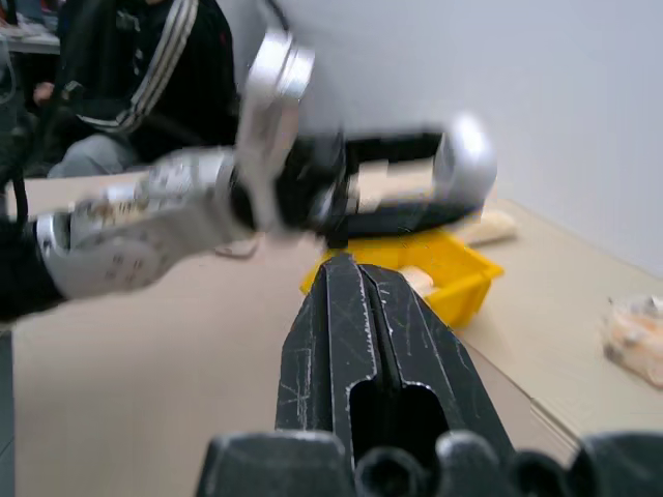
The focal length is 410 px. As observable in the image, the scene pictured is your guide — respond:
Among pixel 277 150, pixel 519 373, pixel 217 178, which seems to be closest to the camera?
pixel 277 150

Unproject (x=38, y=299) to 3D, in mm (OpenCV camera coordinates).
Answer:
(-184, 34, 259)

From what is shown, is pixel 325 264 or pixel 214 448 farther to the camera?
pixel 325 264

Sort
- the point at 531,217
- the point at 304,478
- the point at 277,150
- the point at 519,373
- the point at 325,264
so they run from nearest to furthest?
the point at 304,478 → the point at 325,264 → the point at 277,150 → the point at 519,373 → the point at 531,217

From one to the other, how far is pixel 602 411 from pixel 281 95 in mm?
396

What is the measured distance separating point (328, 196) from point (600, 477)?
0.189 metres

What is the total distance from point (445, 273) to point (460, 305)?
7.4 cm

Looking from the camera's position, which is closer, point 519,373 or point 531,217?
point 519,373

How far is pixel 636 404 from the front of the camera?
1.241ft

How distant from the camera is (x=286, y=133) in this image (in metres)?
0.188

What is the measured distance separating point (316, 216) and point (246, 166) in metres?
0.047

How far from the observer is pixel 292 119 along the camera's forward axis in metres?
0.182

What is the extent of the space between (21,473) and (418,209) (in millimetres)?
292

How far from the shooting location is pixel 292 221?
23.7 cm

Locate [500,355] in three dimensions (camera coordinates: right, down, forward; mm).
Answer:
(176, 111, 412)

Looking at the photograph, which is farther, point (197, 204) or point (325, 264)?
point (197, 204)

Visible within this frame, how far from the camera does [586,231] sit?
25.33 inches

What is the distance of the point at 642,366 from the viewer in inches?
15.88

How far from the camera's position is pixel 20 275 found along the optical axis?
249 mm

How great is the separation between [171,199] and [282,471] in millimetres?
228

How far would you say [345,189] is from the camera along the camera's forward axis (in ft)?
0.744

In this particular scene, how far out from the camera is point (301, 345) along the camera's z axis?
0.213 feet

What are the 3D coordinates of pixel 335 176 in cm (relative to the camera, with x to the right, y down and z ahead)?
(0.5, -3.8, 22.0)
